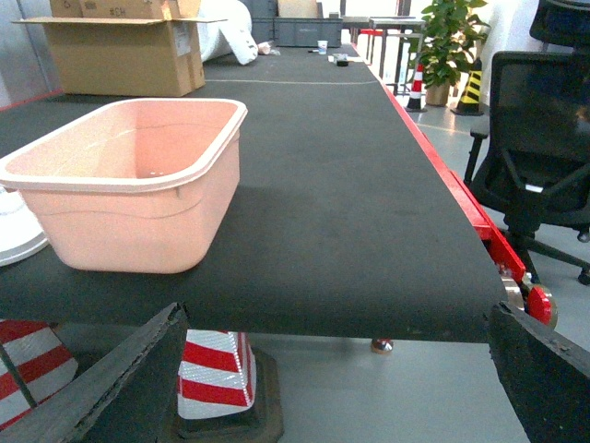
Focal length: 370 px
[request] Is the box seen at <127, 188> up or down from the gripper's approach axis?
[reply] down
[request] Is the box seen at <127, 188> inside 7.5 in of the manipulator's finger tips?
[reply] no
